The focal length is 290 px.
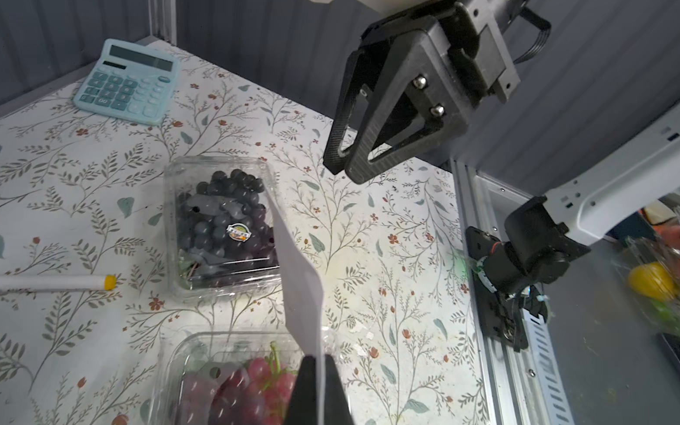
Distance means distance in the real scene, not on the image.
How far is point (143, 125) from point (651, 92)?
0.897 metres

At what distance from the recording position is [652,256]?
2.095 feet

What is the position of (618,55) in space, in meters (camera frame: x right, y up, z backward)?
(0.486, 0.260, -0.553)

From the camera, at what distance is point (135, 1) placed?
1.781 ft

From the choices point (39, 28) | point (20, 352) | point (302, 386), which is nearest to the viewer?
point (302, 386)

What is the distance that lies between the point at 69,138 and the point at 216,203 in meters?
0.251

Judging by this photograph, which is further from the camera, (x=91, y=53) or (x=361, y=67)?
(x=91, y=53)

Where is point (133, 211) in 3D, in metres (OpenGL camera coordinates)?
(-0.259, 0.001, -0.345)

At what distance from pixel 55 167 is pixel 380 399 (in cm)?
47.2

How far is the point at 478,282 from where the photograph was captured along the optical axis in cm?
49.7

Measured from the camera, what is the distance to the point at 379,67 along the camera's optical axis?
0.678 ft

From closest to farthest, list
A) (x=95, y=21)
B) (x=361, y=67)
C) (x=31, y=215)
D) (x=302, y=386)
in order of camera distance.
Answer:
(x=302, y=386) < (x=361, y=67) < (x=31, y=215) < (x=95, y=21)

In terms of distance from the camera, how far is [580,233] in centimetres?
40.7

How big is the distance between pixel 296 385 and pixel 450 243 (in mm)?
505

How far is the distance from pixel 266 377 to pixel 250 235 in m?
0.131

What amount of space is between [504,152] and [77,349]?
80.2 cm

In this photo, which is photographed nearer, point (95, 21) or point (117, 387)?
point (117, 387)

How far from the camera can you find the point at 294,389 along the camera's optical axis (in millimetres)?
79

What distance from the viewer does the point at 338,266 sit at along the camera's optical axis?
1.367ft

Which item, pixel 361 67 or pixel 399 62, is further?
pixel 361 67

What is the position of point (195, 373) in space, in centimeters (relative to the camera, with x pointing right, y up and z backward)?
(-11.7, -12.1, -23.0)

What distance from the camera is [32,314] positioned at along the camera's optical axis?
0.818 feet

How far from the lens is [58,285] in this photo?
0.262 metres
